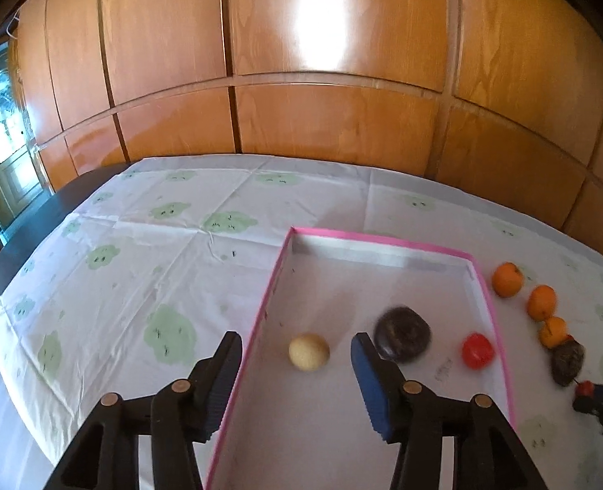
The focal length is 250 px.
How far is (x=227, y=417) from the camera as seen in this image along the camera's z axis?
4.50 inches

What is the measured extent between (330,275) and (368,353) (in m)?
0.139

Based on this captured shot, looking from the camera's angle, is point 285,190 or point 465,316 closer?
point 465,316

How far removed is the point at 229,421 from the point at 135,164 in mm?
639

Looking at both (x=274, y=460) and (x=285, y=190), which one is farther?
(x=285, y=190)

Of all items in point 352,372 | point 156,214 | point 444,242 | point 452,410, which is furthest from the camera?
point 156,214

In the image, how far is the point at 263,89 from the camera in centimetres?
40.4

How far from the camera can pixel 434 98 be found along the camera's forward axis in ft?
1.097

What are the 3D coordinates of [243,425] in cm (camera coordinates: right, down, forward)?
(-3.7, 11.5, 13.0)

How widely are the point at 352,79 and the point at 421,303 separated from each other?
1.204ft

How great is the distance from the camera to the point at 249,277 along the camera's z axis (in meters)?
0.234

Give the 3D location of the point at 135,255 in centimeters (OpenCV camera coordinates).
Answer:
(-20.3, 0.8, 26.3)

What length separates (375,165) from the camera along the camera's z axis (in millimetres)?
448

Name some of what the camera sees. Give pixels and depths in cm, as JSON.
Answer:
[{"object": "red fruit", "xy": [477, 351], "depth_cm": 14.5}, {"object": "dark brown fruit", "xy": [402, 334], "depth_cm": 15.6}, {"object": "pale round fruit", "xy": [309, 352], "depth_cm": 15.4}]

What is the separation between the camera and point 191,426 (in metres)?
0.055

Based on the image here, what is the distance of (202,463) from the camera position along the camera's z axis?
10.8cm

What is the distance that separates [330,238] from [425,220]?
0.160 meters

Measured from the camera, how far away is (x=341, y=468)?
10.9cm
